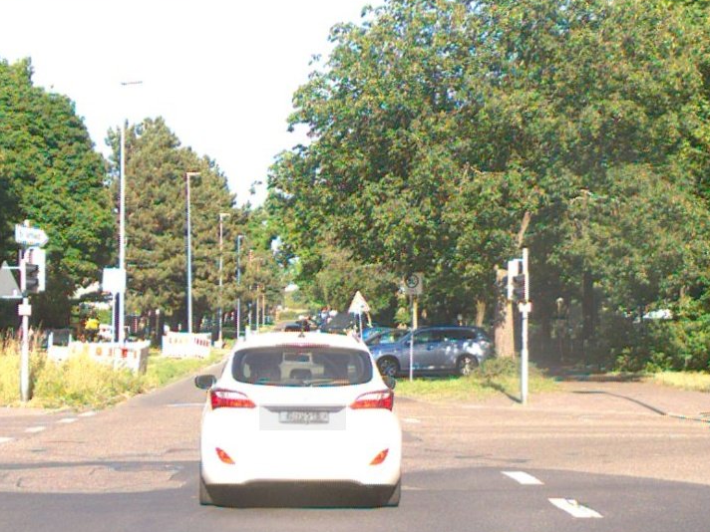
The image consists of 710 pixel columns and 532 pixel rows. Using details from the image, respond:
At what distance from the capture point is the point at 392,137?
131 ft

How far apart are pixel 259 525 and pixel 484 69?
28.3 metres

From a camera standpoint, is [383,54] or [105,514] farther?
[383,54]

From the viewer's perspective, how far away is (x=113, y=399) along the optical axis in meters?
36.9

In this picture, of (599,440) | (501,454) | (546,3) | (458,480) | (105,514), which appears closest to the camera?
(105,514)

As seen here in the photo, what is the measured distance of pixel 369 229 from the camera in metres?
42.1

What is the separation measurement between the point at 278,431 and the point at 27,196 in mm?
68200

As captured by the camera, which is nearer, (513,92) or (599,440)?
(599,440)

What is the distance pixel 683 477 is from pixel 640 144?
92.5 feet

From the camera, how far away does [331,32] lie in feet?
135

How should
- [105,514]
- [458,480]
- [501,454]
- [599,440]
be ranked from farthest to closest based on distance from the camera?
[599,440]
[501,454]
[458,480]
[105,514]

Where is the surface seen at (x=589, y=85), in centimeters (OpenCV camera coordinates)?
(589, -432, 4066)

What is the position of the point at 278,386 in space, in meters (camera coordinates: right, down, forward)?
(-0.63, 0.95, 13.27)

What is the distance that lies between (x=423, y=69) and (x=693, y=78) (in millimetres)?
8445

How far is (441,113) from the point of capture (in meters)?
42.3

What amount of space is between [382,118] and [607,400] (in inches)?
366

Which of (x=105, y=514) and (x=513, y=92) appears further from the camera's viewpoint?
(x=513, y=92)

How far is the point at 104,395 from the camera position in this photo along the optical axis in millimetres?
36059

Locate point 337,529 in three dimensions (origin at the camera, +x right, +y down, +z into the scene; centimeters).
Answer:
(-13, 197, 1258)

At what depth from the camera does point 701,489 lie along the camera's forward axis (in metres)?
16.0

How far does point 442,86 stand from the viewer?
4045cm

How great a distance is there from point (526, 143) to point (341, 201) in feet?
21.0

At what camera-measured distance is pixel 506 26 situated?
3898 centimetres
